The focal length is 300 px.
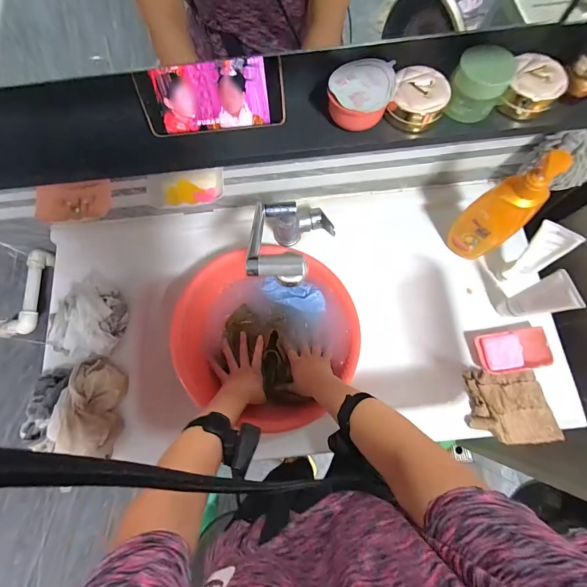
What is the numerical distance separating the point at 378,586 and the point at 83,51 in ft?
6.093

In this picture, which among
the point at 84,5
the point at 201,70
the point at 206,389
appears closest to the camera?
the point at 201,70

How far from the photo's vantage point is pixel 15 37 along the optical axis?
876 millimetres

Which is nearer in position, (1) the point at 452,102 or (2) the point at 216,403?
(1) the point at 452,102

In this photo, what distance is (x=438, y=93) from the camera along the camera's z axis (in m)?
0.355

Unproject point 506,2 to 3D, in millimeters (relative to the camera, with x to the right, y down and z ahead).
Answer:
(476, -651, 675)

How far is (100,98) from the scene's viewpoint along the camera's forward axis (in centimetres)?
55.6

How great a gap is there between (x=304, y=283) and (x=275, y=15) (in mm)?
533

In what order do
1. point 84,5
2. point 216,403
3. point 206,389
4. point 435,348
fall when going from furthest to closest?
point 84,5 → point 435,348 → point 206,389 → point 216,403

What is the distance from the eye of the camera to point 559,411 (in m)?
0.569

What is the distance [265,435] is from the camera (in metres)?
0.586

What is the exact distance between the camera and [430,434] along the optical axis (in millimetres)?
583

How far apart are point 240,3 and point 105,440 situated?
2.802 feet

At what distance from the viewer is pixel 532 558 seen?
7.74 inches

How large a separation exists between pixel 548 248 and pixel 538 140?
0.192 m

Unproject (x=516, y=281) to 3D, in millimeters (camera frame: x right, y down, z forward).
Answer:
(434, -23, 587)

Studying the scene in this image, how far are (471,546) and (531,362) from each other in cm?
45.0

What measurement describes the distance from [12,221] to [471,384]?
1119 mm

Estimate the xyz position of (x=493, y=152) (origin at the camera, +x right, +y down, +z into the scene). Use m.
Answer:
(0.372, -0.262, 0.560)

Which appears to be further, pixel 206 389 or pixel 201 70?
pixel 206 389

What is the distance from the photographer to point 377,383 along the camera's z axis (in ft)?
2.439

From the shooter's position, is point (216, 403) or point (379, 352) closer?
point (216, 403)

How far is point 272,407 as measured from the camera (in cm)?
60.2
